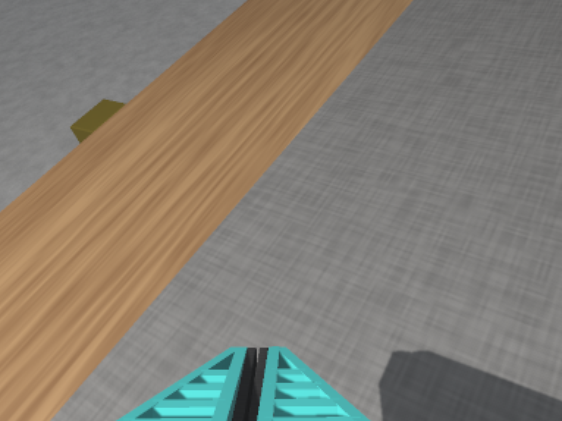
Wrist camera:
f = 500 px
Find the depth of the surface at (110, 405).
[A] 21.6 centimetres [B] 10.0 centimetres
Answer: A
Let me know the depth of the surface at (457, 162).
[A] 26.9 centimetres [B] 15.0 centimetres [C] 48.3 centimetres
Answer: A
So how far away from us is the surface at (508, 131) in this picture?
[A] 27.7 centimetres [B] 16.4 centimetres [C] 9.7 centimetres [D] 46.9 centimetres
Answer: A
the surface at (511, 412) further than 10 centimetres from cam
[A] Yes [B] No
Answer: A
